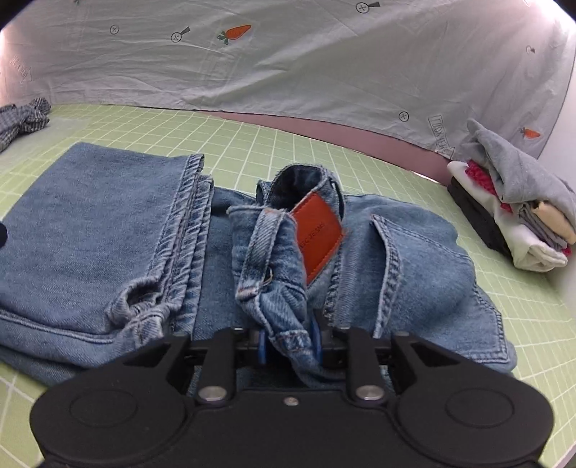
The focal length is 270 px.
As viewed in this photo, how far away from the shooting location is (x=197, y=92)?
0.49m

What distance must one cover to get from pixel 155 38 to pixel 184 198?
521 millimetres

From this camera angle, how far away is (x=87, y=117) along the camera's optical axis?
404 mm

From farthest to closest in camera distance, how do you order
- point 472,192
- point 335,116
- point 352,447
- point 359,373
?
point 335,116
point 472,192
point 359,373
point 352,447

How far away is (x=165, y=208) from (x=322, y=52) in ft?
1.57

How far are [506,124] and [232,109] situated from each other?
730 millimetres

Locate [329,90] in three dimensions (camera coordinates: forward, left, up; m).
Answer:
(0.517, -0.079, 0.356)

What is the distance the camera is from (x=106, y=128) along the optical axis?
37.6 cm

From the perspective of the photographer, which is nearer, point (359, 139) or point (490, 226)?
point (490, 226)

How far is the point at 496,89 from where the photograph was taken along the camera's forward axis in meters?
0.45

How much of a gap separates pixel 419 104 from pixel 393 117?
76 mm

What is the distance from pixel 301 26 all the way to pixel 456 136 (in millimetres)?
470

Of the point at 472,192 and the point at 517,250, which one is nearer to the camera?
the point at 517,250

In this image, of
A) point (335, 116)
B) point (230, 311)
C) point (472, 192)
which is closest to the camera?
point (230, 311)

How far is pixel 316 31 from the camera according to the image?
414 mm

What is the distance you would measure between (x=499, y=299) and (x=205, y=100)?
0.66 meters

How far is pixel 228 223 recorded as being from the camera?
0.23 metres

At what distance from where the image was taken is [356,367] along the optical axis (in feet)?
0.22

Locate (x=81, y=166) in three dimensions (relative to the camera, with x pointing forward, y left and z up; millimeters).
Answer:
(206, 222, 88)

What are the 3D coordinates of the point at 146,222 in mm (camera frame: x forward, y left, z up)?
(193, 118, 23)

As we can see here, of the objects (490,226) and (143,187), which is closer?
(143,187)

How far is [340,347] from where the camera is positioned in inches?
3.61

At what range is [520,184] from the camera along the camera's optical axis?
0.32 metres
